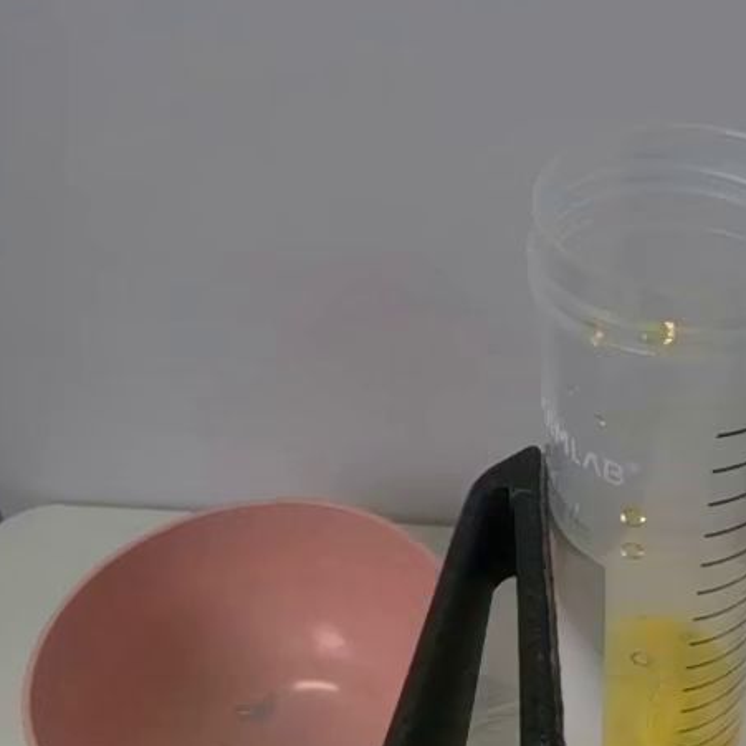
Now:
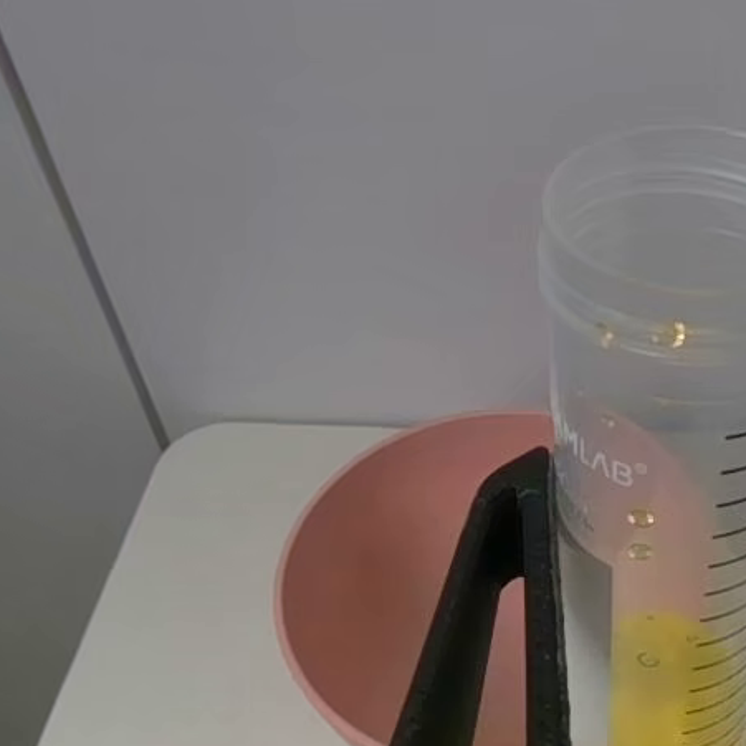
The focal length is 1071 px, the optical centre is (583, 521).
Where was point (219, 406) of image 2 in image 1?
[50, 486]
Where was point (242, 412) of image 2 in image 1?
[71, 495]
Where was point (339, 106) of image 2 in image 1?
[135, 216]
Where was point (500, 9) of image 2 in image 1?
[272, 136]
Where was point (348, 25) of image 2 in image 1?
[136, 145]
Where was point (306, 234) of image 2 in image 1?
[116, 330]
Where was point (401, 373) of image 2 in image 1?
[218, 462]
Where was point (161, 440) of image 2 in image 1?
out of view
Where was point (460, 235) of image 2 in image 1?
[259, 336]
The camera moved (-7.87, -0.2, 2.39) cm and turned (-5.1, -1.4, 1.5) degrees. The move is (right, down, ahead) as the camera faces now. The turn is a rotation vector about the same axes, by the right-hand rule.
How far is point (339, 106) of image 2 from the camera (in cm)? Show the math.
In image 1: (135, 216)
Lens distortion: small
Without the rotation = (135, 216) rotated by (5.1, 1.4, -1.5) degrees = (144, 126)
Parallax in x = 144 - 339 = -195 px
Pixels from centre = 144 - 583 = -439 px
Depth = (focal length * move right - pixels from centre * move ahead) / parallax = (1071 * (-7.87) - (-439) * 2.39) / (-195) = (-8428.77 - (-1049.21)) / (-195) = -7379.56 / (-195) = 37.8 cm
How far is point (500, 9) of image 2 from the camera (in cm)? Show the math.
In image 1: (272, 136)
Lens distortion: small
Without the rotation = (272, 136) rotated by (5.1, 1.4, -1.5) degrees = (278, 36)
Parallax in x = 278 - 500 = -222 px
Pixels from centre = 278 - 583 = -305 px
Depth = (focal length * move right - pixels from centre * move ahead) / parallax = (1071 * (-7.87) - (-305) * 2.39) / (-222) = (-8428.77 - (-728.95)) / (-222) = -7699.82 / (-222) = 34.7 cm
